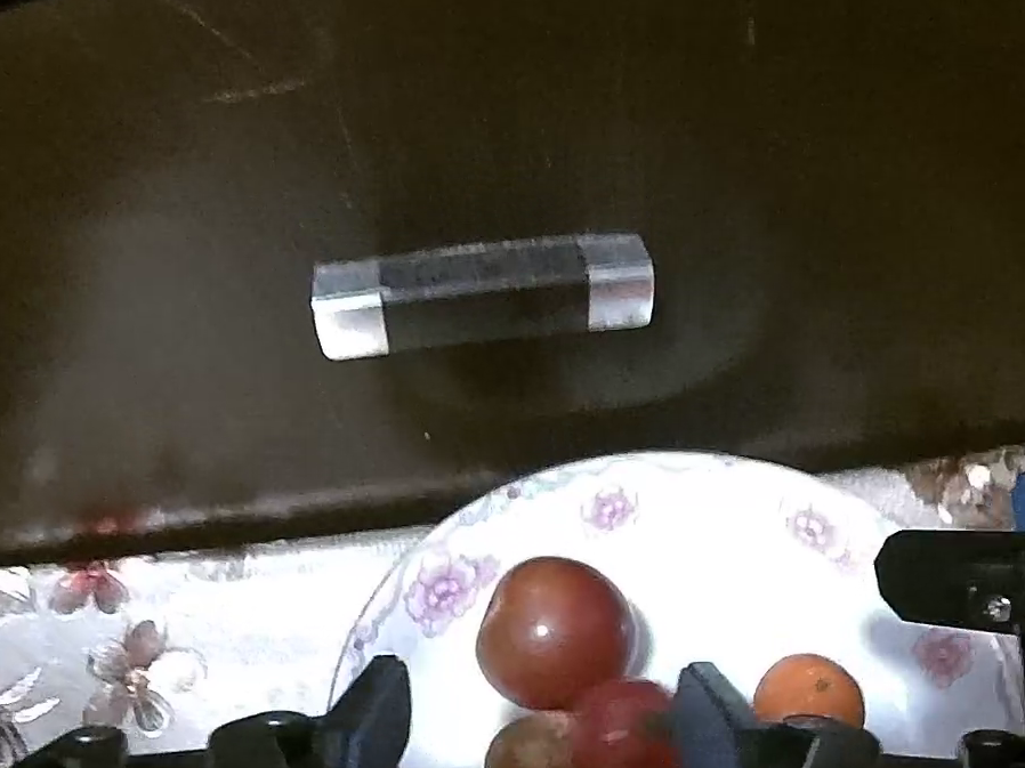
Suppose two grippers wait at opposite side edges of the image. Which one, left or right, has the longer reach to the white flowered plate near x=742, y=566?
left
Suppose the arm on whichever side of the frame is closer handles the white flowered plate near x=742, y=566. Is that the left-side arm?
no
